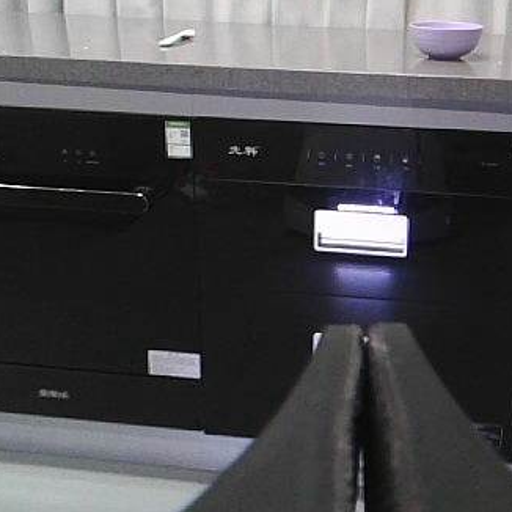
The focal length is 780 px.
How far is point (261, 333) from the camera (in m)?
1.407
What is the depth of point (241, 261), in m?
1.368
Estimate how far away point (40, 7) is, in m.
1.947
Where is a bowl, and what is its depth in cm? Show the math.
Position in the image: (443, 40)
Endpoints: (413, 40), (478, 40)
Apparent size = 478 - 413 = 65 px
True size: about 11.2 cm
Distance = focal length * true size / apparent size = 780 * 11.2 / 65 = 134.4 cm
